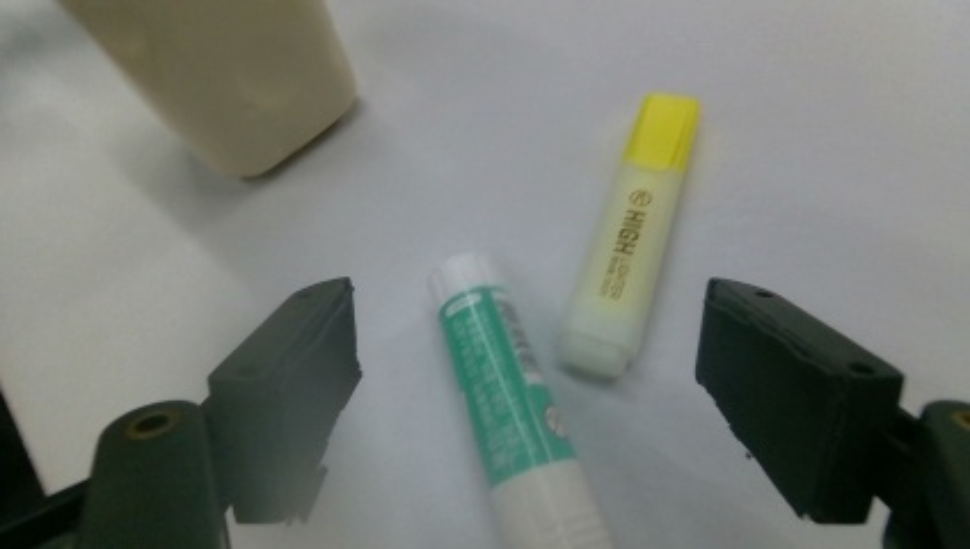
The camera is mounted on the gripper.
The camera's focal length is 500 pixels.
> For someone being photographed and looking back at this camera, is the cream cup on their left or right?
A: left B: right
B
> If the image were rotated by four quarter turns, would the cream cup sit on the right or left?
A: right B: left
B
